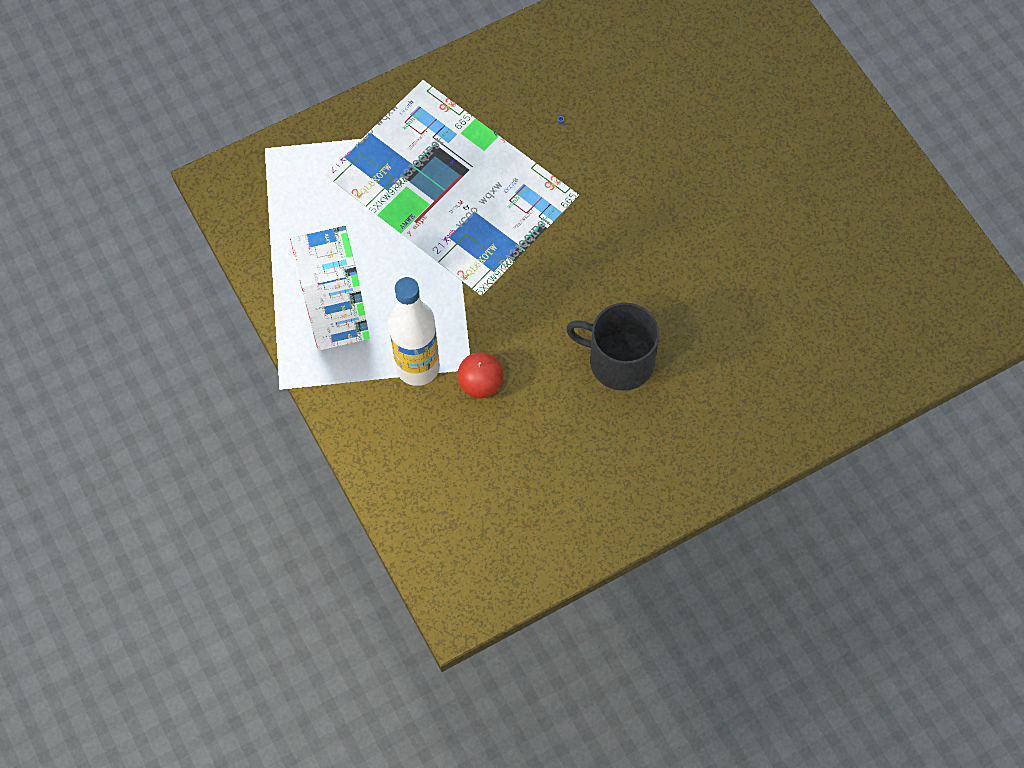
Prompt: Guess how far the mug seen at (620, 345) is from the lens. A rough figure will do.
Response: 8 feet

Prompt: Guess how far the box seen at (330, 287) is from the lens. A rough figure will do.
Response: 8 feet

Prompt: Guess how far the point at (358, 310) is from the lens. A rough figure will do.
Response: 8 feet

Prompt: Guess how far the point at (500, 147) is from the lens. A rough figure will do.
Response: 8 feet

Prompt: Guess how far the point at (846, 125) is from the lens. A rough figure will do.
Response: 8 feet

